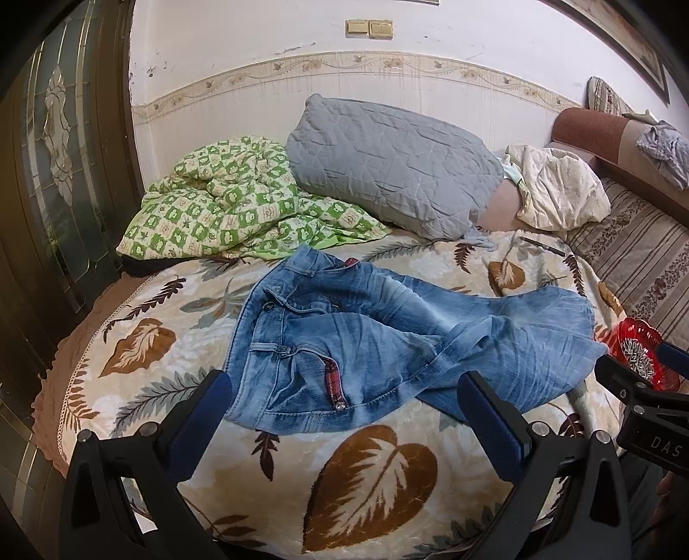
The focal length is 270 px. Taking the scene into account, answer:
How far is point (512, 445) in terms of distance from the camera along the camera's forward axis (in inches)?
2.38

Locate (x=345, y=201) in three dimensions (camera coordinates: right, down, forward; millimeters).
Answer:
(6, -238, 636)

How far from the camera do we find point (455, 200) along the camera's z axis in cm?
55.8

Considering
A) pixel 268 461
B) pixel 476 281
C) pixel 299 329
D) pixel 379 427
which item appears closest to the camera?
pixel 268 461

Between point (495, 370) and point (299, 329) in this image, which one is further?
point (299, 329)

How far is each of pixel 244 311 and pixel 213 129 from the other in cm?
94.4

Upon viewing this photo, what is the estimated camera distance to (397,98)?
0.755 m

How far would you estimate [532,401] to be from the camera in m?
0.227

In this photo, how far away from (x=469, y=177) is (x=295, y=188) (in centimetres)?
44.5

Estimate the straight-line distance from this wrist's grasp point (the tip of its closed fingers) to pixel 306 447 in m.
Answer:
0.165

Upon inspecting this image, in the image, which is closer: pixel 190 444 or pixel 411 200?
pixel 190 444

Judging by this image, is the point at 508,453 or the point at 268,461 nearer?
the point at 508,453

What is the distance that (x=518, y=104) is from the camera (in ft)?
2.247

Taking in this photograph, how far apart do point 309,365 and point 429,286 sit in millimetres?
267

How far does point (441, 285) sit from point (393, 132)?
0.440 m

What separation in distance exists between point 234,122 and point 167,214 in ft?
1.899

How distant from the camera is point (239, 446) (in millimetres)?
233

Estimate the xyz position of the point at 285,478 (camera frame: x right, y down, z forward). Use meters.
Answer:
(-0.057, 0.178, 0.210)

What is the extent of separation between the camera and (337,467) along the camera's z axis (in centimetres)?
22.1

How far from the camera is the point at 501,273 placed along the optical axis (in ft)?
1.611

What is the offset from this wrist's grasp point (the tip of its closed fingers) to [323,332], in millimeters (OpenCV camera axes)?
(-25, 10, 202)

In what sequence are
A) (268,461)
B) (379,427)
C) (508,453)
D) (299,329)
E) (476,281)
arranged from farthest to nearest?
1. (476,281)
2. (299,329)
3. (379,427)
4. (268,461)
5. (508,453)

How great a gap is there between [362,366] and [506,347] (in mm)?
169

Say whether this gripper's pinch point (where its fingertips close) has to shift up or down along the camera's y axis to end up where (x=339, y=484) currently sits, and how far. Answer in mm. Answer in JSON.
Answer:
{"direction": "down", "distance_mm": 145}

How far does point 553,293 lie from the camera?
0.318 meters

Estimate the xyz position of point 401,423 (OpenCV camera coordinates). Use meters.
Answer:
(0.063, 0.137, 0.257)

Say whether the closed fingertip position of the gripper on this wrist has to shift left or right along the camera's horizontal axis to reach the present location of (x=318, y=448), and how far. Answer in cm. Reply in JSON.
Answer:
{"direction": "left", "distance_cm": 2.5}
